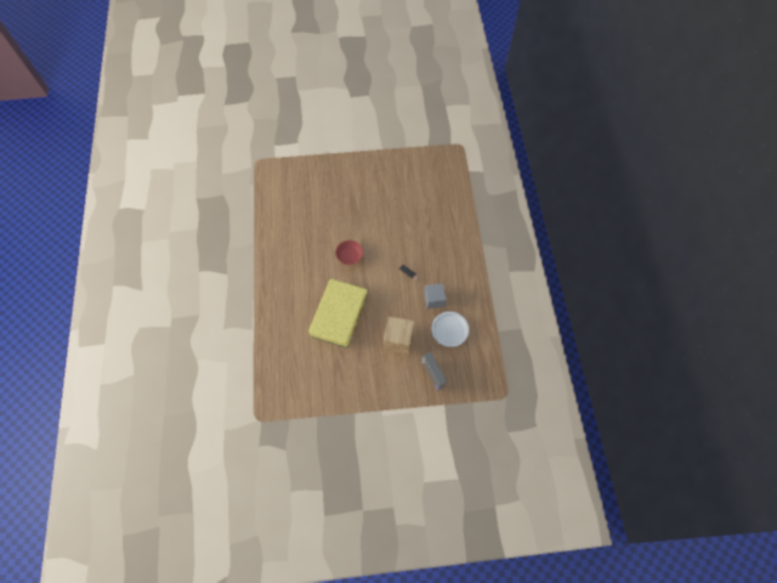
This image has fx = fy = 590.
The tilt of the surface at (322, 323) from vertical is 90 deg.
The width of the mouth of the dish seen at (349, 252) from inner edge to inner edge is 5 centimeters.
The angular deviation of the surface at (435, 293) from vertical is 90 deg.
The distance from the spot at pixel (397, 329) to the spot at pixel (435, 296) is 9 centimeters.
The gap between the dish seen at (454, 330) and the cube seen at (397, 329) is 3 centimeters.
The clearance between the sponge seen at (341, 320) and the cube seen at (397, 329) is 5 centimeters.
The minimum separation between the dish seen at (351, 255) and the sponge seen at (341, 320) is 4 centimeters.
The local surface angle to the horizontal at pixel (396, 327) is 0 deg.
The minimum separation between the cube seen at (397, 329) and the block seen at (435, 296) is 5 centimeters.
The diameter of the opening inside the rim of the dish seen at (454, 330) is 6 centimeters.
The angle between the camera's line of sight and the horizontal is 65 deg.
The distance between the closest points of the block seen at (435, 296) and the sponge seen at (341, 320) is 10 centimeters.
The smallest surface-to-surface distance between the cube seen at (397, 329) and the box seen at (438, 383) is 3 centimeters.
